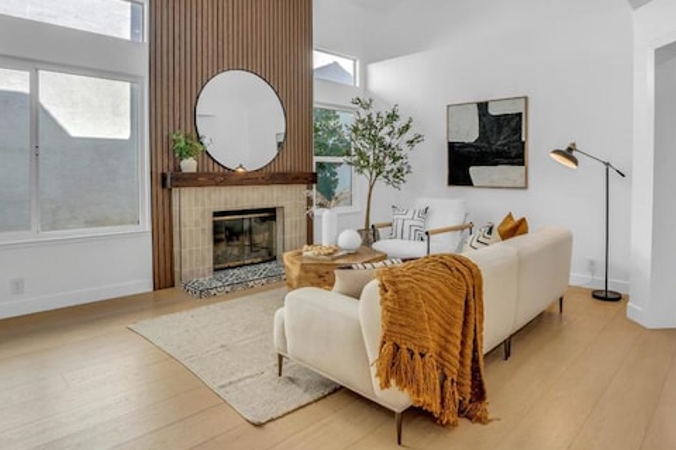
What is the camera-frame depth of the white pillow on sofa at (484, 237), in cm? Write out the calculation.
Opposite edges: (463, 249), (501, 238)
True size parallel to the image plane ≈ 28.7 cm
Apparent size = √((501 - 463)² + (249 - 238)²) = 40 px
Focal length ≈ 430 px
Depth = focal length · true size / apparent size = 430 · 28.7 / 40 = 308.5 cm
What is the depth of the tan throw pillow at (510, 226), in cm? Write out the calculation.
Opposite edges: (495, 228), (528, 228)
True size parallel to the image plane ≈ 24.0 cm
Apparent size = 528 - 495 = 33 px
Depth = focal length · true size / apparent size = 430 · 24.0 / 33 = 312.7 cm
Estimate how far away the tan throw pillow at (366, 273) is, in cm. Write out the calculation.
Opposite edges: (334, 274), (403, 261)
True size parallel to the image plane ≈ 36.3 cm
Apparent size = √((403 - 334)² + (274 - 261)²) = 70 px
Depth = focal length · true size / apparent size = 430 · 36.3 / 70 = 223.0 cm
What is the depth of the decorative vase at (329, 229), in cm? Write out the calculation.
Opposite edges: (329, 208), (329, 246)
True size parallel to the image plane ≈ 35.3 cm
Apparent size = 246 - 208 = 38 px
Depth = focal length · true size / apparent size = 430 · 35.3 / 38 = 399.4 cm
